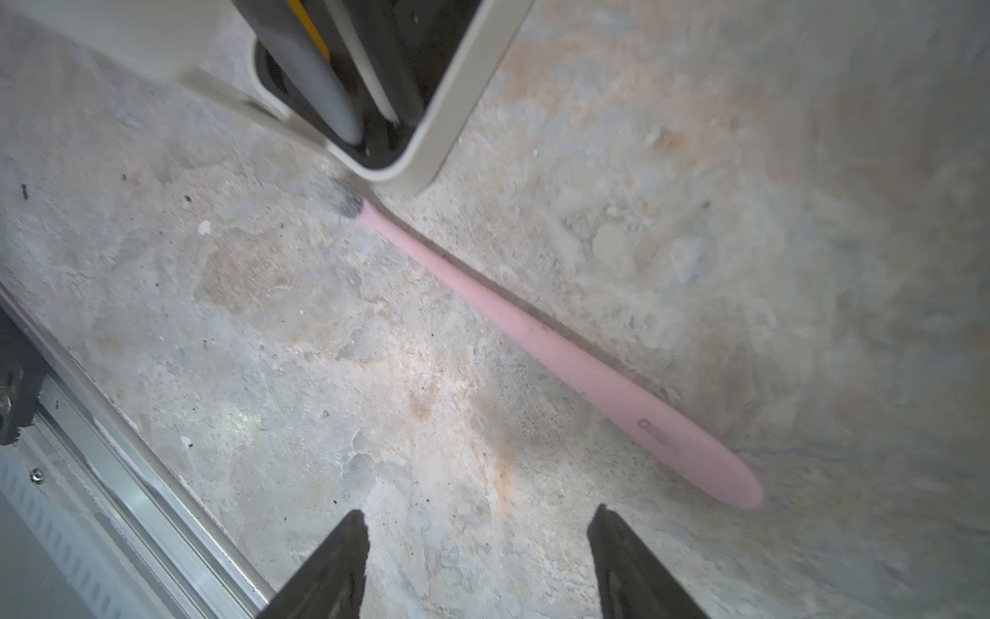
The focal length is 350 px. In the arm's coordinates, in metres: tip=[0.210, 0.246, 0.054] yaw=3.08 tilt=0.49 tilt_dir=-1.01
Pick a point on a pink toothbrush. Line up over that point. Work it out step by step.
Pink toothbrush: pixel (534, 332)
Spot straight below the gripper: (515, 458)
Gap right in the picture ≈ 0.008 m
Gap up in the picture ≈ 0.048 m
Picture right, in the arm's axes = (cos(yaw), sin(yaw)) = (cos(3.08), sin(3.08)) = (-0.998, 0.062)
Picture up, in the arm's axes = (-sin(yaw), cos(yaw)) = (-0.062, -0.998)
Move = gap right * picture right + gap up * picture up = 0.008 * (-0.998, 0.062) + 0.048 * (-0.062, -0.998) = (-0.011, -0.047) m
Target = tip + move = (0.210, 0.246) + (-0.011, -0.047) = (0.199, 0.199) m
Length of the move = sqrt((-0.011)^2 + (-0.047)^2) = 0.048 m
Already lined up (within 0.02 m)? 0.048 >= 0.02, so no
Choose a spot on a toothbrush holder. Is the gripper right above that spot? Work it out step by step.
Toothbrush holder: pixel (472, 81)
Spot straight below the gripper: (515, 458)
Gap right in the picture ≈ -0.013 m
Gap up in the picture ≈ 0.128 m
Picture right, in the arm's axes = (cos(yaw), sin(yaw)) = (cos(3.08), sin(3.08)) = (-0.998, 0.062)
Picture up, in the arm's axes = (-sin(yaw), cos(yaw)) = (-0.062, -0.998)
Move = gap right * picture right + gap up * picture up = -0.013 * (-0.998, 0.062) + 0.128 * (-0.062, -0.998) = (0.005, -0.129) m
Target = tip + move = (0.210, 0.246) + (0.005, -0.129) = (0.215, 0.117) m
Length of the move = sqrt(0.005^2 + (-0.129)^2) = 0.129 m
Lined up (within 0.02 m)? 0.129 >= 0.02, so no
